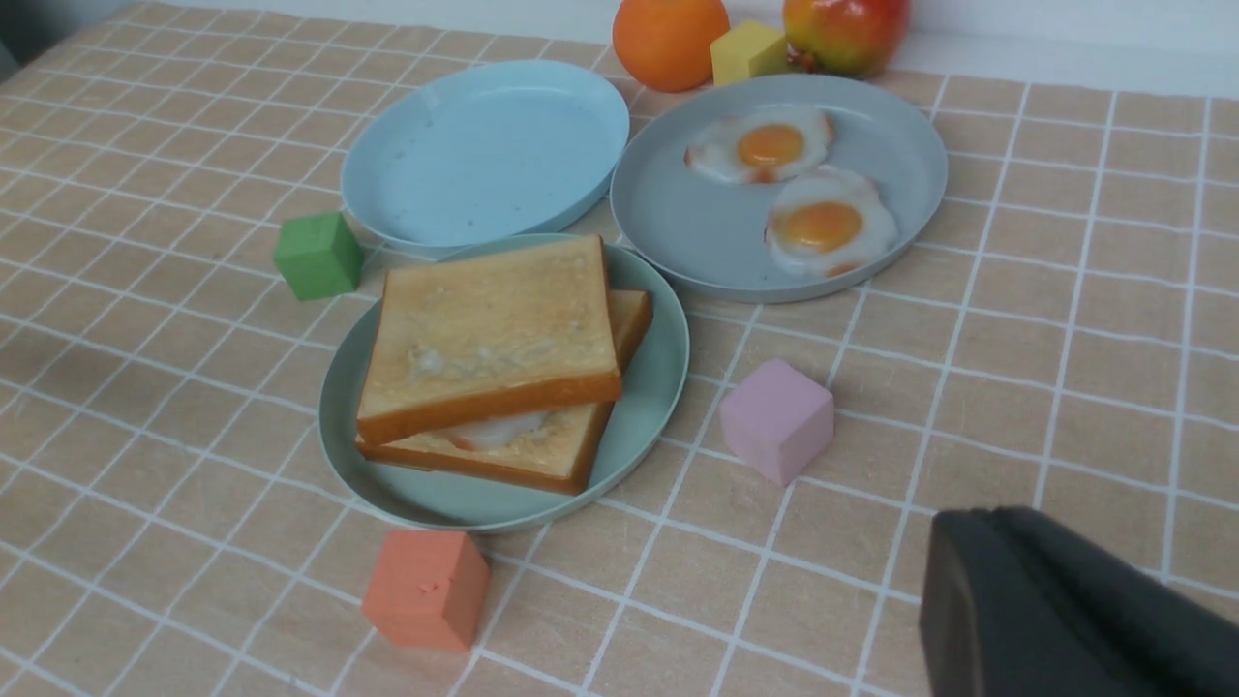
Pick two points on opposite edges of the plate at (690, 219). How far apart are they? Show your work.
Physical size ≈ 18.3 cm
Edges: (611, 188), (945, 188)
Apparent size = 945 - 611 = 334 px
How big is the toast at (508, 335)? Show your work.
Physical size ≈ 11.3 cm
Edges: (371, 359), (607, 318)
Apparent size = √((607 - 371)² + (359 - 318)²) = 240 px
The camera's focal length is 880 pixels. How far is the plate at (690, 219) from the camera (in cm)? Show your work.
Depth = focal length × physical size / apparent size = 880 × 18.3 / 334 = 48.2 cm
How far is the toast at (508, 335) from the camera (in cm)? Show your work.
Depth = focal length × physical size / apparent size = 880 × 11.3 / 240 = 41.4 cm
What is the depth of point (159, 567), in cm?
41.4
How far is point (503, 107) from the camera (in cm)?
61.5
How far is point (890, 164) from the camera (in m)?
0.50
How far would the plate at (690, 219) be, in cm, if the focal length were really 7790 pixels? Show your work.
Depth = focal length × physical size / apparent size = 7790 × 18.3 / 334 = 426.8 cm
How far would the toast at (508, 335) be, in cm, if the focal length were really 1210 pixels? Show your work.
Depth = focal length × physical size / apparent size = 1210 × 11.3 / 240 = 57.0 cm
